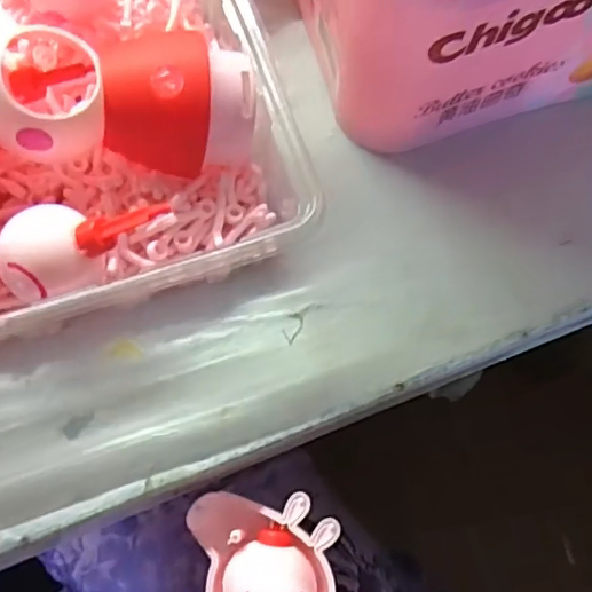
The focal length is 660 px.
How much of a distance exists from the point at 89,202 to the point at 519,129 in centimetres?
18.5

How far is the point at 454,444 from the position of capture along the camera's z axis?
3.119 ft

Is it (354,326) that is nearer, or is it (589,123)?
(354,326)

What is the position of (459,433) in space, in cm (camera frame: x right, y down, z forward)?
(23.7, 19.9, 95.3)

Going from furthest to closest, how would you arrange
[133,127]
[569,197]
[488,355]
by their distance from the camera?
[569,197]
[488,355]
[133,127]

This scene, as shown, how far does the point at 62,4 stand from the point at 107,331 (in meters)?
0.12

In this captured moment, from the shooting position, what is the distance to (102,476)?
228mm

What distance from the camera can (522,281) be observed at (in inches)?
10.31

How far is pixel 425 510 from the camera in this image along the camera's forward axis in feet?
3.06

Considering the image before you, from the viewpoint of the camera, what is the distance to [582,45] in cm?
25.6

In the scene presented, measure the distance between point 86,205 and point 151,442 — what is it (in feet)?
0.30

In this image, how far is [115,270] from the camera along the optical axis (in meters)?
0.24

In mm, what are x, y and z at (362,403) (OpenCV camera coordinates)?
(24, 40, 242)

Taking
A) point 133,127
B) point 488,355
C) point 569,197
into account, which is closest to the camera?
point 133,127

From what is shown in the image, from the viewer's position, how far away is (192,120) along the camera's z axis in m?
0.23

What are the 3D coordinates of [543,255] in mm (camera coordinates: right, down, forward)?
(101, -16, 266)

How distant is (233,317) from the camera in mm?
252

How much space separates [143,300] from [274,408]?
6.5 cm

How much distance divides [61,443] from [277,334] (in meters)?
0.09

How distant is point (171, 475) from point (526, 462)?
81.7 centimetres

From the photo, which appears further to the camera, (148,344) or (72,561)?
(72,561)

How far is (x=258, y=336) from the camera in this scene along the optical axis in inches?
9.84
